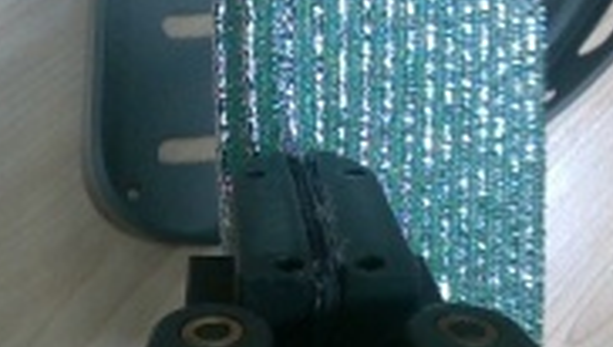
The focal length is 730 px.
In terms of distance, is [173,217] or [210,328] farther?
[173,217]

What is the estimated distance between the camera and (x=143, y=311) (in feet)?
0.74

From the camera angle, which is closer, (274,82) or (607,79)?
(274,82)

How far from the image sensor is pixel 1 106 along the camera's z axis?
0.21 metres

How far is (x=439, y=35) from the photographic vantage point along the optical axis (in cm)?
16.7

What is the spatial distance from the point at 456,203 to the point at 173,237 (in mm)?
95

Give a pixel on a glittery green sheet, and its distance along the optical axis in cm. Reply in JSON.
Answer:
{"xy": [382, 75], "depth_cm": 15.6}

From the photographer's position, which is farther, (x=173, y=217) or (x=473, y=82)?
(x=173, y=217)

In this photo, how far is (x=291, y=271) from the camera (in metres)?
0.09

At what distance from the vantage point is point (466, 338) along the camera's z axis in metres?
0.08

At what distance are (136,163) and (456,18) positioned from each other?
0.352ft

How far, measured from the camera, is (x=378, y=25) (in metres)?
0.16

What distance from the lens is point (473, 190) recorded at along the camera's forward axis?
17.2 centimetres

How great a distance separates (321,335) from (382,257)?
0.01 meters

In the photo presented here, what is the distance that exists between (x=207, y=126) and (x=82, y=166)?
0.04 metres

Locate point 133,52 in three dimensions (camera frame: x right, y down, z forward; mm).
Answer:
(-55, -38, 227)

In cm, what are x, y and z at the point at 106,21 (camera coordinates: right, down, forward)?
(-6.3, -4.7, 22.5)

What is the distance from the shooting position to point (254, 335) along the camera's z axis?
73 millimetres
